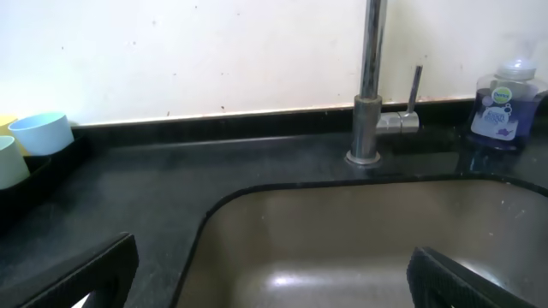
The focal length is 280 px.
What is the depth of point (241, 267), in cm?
42.7
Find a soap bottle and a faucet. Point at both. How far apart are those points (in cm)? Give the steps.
Soap bottle: pixel (510, 93), depth ≈ 39.9 cm
Faucet: pixel (392, 122), depth ≈ 38.7 cm
Difference in the image plane ≈ 18.1 cm
Depth difference = 39.9 - 38.7 = 1.2 cm
Straight-line distance = sqrt(difference in the image plane^2 + depth difference^2) = sqrt(18.1^2 + 1.2^2) = 18.1 cm
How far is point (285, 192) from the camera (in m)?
0.391
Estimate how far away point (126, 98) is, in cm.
48.3
